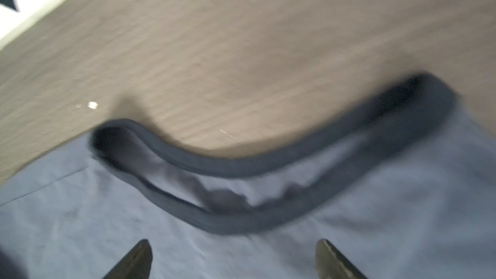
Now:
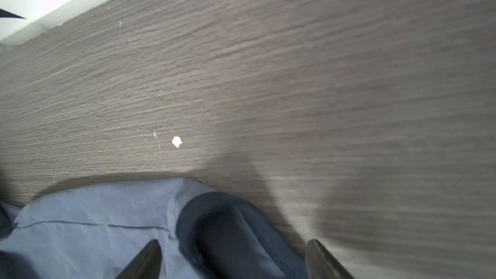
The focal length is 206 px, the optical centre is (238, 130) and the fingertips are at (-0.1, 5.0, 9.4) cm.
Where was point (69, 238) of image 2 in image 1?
[28, 208]
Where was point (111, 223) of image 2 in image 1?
[57, 178]
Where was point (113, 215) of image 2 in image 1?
[58, 170]
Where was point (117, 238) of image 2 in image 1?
[64, 188]
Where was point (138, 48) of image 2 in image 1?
[59, 51]
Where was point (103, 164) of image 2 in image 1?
[47, 141]
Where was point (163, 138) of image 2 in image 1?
[85, 106]
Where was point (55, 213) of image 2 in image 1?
[15, 192]
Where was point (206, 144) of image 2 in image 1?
[112, 100]
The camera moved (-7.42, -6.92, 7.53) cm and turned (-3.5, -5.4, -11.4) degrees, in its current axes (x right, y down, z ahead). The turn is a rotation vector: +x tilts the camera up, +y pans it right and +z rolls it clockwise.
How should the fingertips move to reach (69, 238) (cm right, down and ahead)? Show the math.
In image 1: (28, 208)
Lens distortion: small
With the camera's turn undone = (28, 208) rotated by (3.5, 5.4, 11.4) degrees = (58, 151)
Shift in y = 151 - 238 = -87 px
Pixels from centre = 151 - 130 = 21 px
Depth = (focal length * move down - pixels from centre * move ahead) / shift = (206 * (-6.92) - 21 * 7.53) / (-87) = (-1425.52 - 158.13) / (-87) = -1583.65 / (-87) = 18.2 cm
Right of the camera: about -14.9 cm
Down from the camera: about 9.0 cm
From the fingertips = (right, down, depth) - fingertips = (-14.9, 9.0, 18.2) - (-0.1, 5.0, 9.4) = (-14.8, 4.0, 8.8) cm
If I closed now, would that point be between the fingertips? no
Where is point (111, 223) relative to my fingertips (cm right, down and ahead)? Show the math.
In image 1: (57, 178)
Lens distortion: small
With the camera's turn undone = (57, 178) rotated by (3.5, 5.4, 11.4) degrees = (86, 130)
Shift in y = 130 - 223 = -93 px
Pixels from centre = 130 - 130 = 0 px
Depth = (focal length * move down - pixels from centre * move ahead) / shift = (206 * (-6.92) - 0 * 7.53) / (-93) = (-1425.52 - 0) / (-93) = -1425.52 / (-93) = 15.3 cm
Right of the camera: about -9.4 cm
Down from the camera: about 6.5 cm
From the fingertips = (right, down, depth) - fingertips = (-9.4, 6.5, 15.3) - (-0.1, 5.0, 9.4) = (-9.3, 1.5, 5.9) cm
If I closed now, would that point be between the fingertips? no
